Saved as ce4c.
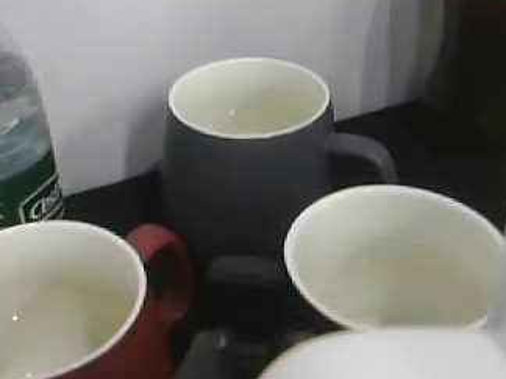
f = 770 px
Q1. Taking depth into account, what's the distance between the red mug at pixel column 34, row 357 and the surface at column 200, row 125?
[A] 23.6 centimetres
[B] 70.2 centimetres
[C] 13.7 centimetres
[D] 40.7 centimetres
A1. C

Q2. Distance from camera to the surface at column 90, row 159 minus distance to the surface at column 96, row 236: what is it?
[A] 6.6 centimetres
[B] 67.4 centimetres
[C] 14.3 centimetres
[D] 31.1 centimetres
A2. C

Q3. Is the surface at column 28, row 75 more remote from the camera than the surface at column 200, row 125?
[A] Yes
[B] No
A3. B

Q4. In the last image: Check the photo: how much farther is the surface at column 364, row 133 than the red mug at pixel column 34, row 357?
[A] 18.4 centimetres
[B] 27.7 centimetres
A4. A

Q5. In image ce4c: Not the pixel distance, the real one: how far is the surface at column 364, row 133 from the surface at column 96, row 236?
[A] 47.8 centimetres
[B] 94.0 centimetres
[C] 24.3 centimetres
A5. C

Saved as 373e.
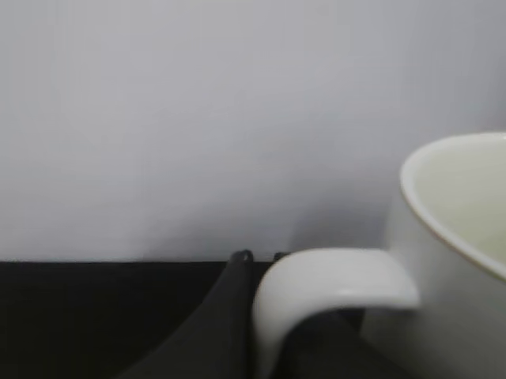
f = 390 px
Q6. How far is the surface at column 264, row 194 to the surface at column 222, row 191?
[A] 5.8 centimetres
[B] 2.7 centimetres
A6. B

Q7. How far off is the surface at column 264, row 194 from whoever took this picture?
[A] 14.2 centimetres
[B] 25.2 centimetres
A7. B

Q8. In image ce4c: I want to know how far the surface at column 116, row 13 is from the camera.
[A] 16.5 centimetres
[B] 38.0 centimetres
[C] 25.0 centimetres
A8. B

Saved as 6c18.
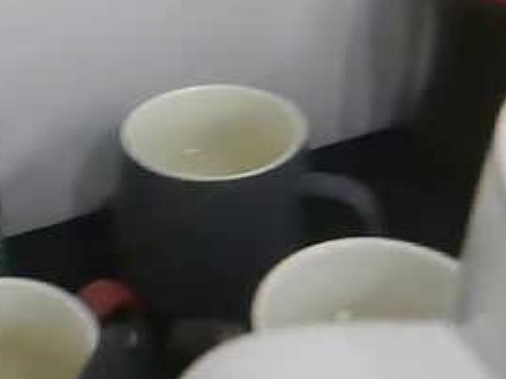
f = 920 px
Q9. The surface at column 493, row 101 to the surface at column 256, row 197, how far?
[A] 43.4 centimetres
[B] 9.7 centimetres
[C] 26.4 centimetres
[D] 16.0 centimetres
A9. D

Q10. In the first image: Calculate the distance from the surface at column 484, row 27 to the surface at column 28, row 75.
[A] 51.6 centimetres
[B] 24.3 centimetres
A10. B

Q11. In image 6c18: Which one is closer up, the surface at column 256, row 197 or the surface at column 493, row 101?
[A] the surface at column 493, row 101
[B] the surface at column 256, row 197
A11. B

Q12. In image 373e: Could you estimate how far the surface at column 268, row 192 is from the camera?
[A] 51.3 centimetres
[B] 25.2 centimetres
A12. B

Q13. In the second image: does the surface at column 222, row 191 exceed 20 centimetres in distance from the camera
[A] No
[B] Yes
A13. B

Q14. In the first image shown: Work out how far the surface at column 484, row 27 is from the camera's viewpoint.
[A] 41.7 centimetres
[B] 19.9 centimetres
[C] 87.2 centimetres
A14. A

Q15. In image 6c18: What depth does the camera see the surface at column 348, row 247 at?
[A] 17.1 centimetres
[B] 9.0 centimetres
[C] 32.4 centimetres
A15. C

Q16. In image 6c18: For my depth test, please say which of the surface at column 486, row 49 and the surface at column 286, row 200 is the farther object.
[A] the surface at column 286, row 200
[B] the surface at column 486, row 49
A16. B

